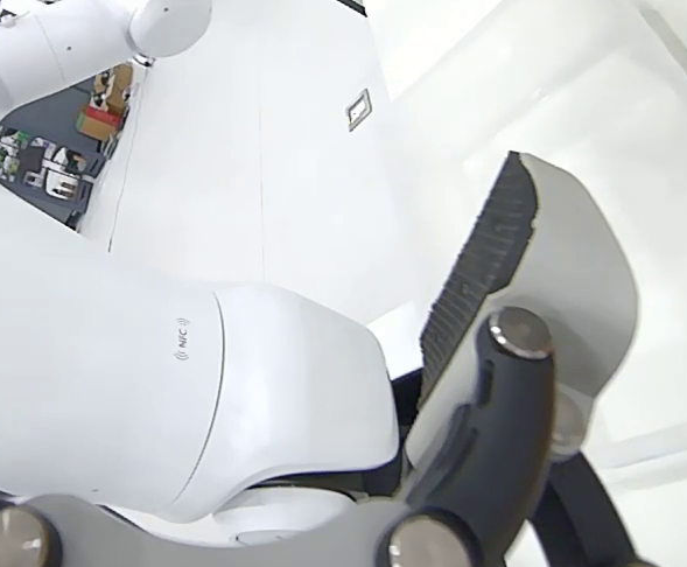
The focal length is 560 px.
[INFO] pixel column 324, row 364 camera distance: 54 cm
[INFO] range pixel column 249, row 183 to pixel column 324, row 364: 237 cm
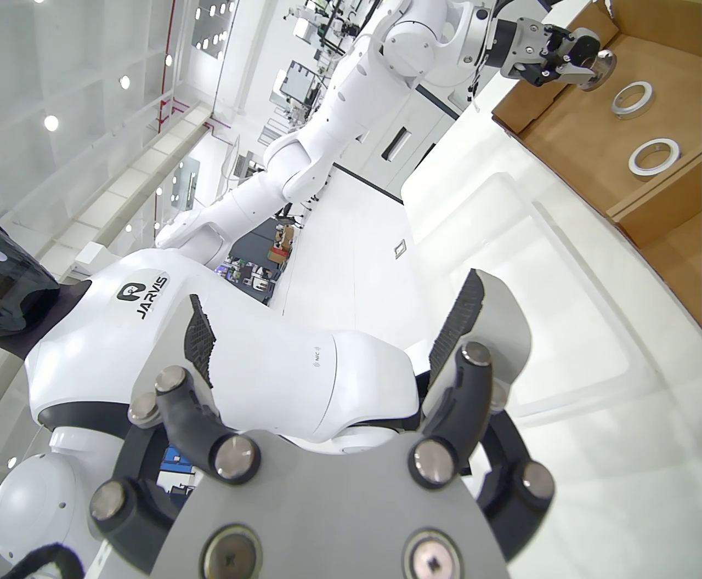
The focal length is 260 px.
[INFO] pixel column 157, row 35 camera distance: 423 cm
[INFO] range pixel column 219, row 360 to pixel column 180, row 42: 675 cm
